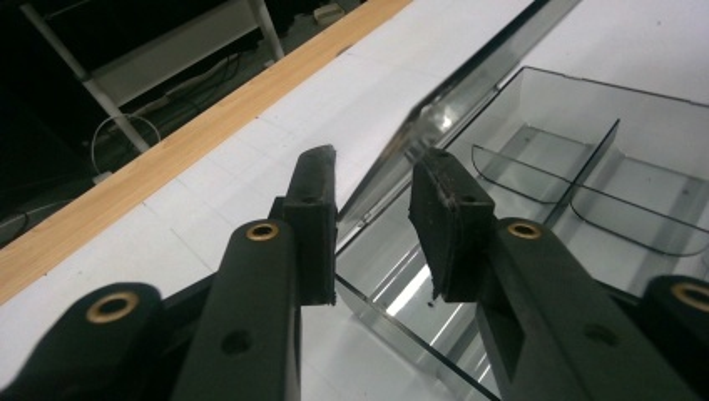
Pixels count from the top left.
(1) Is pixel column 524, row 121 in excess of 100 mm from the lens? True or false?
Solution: true
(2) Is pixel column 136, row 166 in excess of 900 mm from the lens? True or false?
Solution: false
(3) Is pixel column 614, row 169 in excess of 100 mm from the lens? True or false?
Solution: true
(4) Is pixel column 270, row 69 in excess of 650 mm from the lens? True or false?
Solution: false
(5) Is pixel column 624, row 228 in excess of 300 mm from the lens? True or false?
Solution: false
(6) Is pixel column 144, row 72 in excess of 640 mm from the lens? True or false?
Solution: true
